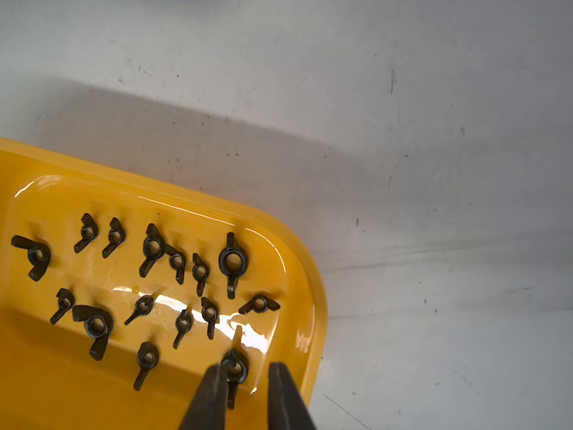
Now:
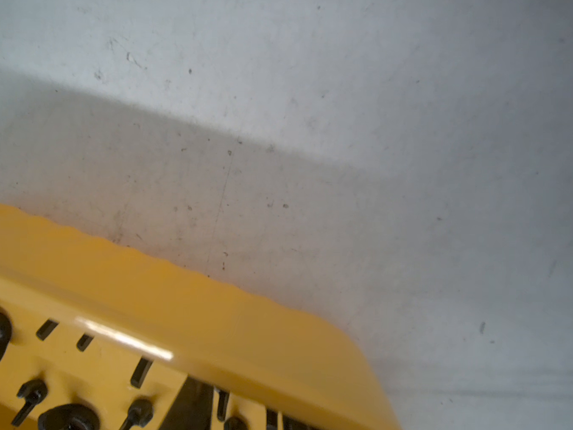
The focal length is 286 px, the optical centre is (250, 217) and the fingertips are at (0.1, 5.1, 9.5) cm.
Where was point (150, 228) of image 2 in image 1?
[152, 175]
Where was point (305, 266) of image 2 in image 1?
[251, 192]
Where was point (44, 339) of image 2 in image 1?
[77, 254]
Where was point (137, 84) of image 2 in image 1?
[145, 85]
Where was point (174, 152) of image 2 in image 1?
[167, 125]
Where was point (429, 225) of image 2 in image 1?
[320, 160]
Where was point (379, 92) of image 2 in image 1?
[286, 85]
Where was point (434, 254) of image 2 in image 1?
[325, 178]
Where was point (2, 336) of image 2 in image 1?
[44, 260]
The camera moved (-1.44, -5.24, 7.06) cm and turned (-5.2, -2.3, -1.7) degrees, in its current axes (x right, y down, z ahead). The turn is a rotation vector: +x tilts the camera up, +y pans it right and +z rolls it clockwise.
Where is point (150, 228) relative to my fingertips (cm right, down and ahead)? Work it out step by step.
In image 1: (152, 175)
Lens distortion: small
Without the rotation = (152, 175) rotated by (5.2, 2.3, 1.7) degrees = (165, 146)
Parallax in y = 146 - 228 = -82 px
Pixels from centre = 146 - 217 = -71 px
Depth = (focal length · move down - pixels from centre · move ahead) / parallax = (286 · (-5.24) - (-71) · 7.06) / (-82) = (-1498.64 - (-501.26)) / (-82) = -997.38 / (-82) = 12.2 cm
Right of the camera = (x - centre x) · depth / focal length = (150 - 250) · 12.2 / 286 = -4.3 cm
Down from the camera = (y - centre y) · depth / focal length = (228 - 217) · 12.2 / 286 = 0.5 cm
From the fingertips = (right, down, depth) - fingertips = (-4.3, 0.5, 12.2) - (0.1, 5.1, 9.5) = (-4.4, -4.6, 2.7) cm
Would closing now pinch that exact spot? no
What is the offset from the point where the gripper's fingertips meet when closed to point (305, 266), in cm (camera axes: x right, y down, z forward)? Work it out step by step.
In image 1: (251, 192)
Lens distortion: small
Without the rotation = (251, 192) rotated by (5.2, 2.3, 1.7) degrees = (264, 166)
Parallax in y = 166 - 266 = -100 px
Pixels from centre = 166 - 217 = -51 px
Depth = (focal length · move down - pixels from centre · move ahead) / parallax = (286 · (-5.24) - (-51) · 7.06) / (-100) = (-1498.64 - (-360.06)) / (-100) = -1138.58 / (-100) = 11.4 cm
Right of the camera ≈ 2.2 cm
Down from the camera ≈ 1.8 cm
From the fingertips = (right, down, depth) - fingertips = (2.2, 1.8, 11.4) - (0.1, 5.1, 9.5) = (2.1, -3.3, 1.9) cm
Would closing now pinch that exact spot? no
